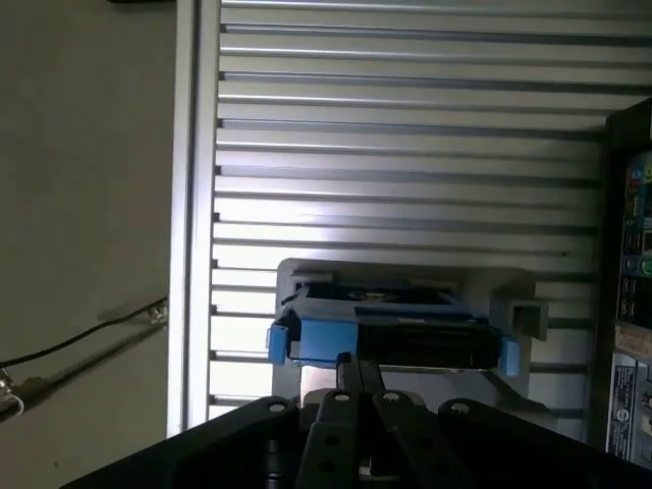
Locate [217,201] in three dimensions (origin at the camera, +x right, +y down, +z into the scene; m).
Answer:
(-0.094, -0.039, 0.340)

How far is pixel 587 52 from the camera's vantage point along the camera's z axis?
1.082ft

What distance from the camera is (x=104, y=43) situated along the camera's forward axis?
1.125 metres

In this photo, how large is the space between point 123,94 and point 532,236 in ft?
3.841

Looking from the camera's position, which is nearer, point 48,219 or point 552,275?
point 552,275

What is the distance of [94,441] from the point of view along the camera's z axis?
3.818 ft

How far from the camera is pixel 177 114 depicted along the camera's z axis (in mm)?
337

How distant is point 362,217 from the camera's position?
0.338 metres

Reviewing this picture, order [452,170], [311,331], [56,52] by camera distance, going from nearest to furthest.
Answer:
[311,331] → [452,170] → [56,52]

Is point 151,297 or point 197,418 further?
point 151,297

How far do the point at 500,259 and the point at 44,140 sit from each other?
1290 mm

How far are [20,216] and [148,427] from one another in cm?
71.4

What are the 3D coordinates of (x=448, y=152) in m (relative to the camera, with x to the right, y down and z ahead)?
(0.102, -0.080, 0.334)

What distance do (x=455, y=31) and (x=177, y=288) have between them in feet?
1.052

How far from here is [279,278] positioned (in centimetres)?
33.4

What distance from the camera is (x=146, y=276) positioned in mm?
1131

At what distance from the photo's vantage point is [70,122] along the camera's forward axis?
113.1 centimetres

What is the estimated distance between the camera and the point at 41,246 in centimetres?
114.2

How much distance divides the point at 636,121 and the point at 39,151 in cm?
136.7

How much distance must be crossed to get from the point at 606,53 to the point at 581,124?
0.062m

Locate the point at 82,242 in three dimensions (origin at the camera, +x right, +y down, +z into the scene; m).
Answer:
(-0.708, -0.011, 1.138)

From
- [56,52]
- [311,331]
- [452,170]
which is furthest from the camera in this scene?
[56,52]

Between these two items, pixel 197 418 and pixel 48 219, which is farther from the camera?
pixel 48 219
